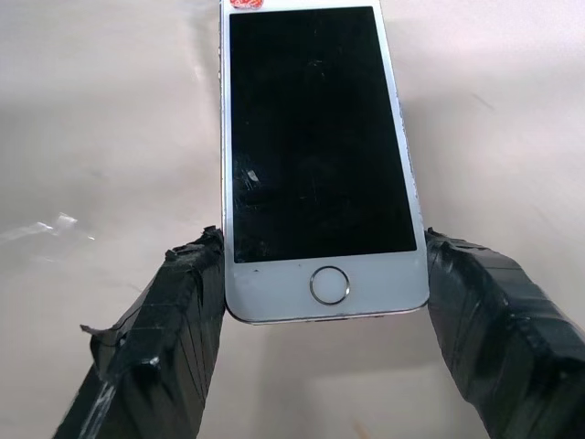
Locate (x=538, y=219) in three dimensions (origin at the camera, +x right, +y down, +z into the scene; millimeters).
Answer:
(105, 0, 149)

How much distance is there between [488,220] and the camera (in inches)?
5.91

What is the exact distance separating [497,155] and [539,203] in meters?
0.027

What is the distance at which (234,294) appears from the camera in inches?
3.67

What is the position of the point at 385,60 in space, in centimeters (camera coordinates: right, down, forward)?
(3.1, -5.0, 11.2)

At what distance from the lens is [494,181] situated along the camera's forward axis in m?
0.157

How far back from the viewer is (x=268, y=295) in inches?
3.65

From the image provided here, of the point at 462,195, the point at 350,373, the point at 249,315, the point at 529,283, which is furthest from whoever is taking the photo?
the point at 462,195

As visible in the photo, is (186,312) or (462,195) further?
(462,195)

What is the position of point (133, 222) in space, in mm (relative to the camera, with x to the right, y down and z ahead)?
(-68, 2, 158)

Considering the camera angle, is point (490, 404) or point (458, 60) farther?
point (458, 60)

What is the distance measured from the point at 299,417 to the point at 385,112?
10.2cm

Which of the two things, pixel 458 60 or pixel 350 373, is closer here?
pixel 350 373

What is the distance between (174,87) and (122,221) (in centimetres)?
7.6

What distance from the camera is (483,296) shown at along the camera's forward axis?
6.7 centimetres

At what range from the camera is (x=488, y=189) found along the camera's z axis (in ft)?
0.511

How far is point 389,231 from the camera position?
9.6 centimetres

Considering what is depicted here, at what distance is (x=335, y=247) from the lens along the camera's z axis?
96 millimetres

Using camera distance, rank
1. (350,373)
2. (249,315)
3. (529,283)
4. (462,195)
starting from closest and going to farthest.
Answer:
1. (529,283)
2. (249,315)
3. (350,373)
4. (462,195)

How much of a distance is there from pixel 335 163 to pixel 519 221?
97 millimetres

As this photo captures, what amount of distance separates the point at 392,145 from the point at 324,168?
0.021 metres

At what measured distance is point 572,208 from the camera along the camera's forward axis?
0.494 feet

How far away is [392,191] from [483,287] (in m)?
0.039
